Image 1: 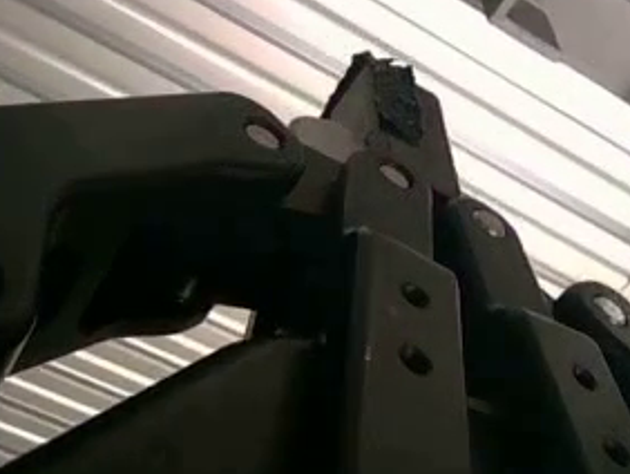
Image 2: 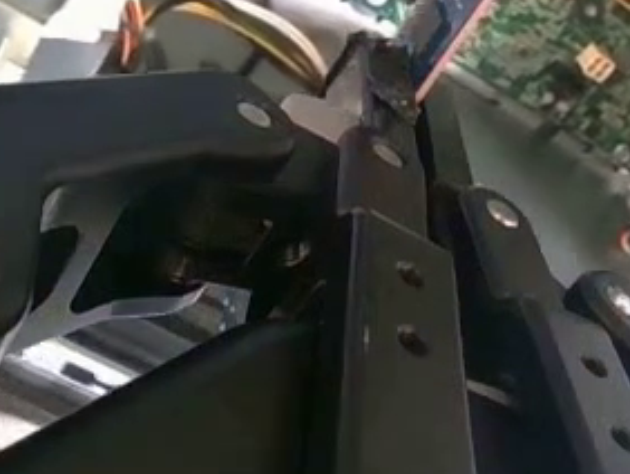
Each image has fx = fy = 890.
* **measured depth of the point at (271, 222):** 4.4 inches
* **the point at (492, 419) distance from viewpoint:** 3.5 inches
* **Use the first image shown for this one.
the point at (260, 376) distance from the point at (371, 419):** 0.5 inches
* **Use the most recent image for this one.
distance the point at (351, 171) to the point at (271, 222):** 0.5 inches
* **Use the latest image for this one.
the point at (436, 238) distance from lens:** 4.7 inches
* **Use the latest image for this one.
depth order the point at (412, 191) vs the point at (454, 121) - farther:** the point at (454, 121)
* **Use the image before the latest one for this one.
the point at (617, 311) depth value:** 4.5 inches
